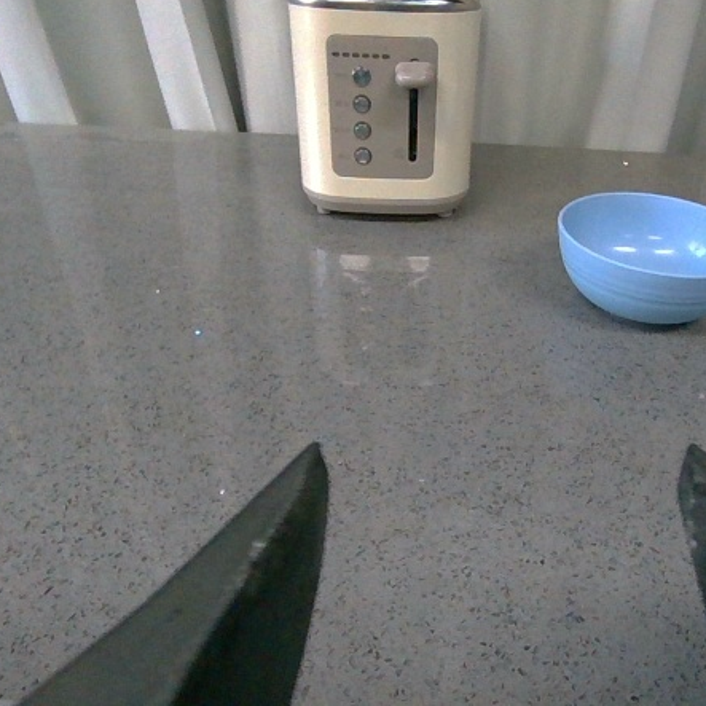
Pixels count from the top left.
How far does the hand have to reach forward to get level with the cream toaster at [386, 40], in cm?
44.1 centimetres.
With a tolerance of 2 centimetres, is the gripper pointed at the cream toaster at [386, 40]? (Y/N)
N.
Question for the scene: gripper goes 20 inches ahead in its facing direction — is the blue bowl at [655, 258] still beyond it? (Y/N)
N.
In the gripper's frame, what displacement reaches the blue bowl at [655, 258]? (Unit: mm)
Right 157 millimetres, down 123 millimetres, forward 368 millimetres.
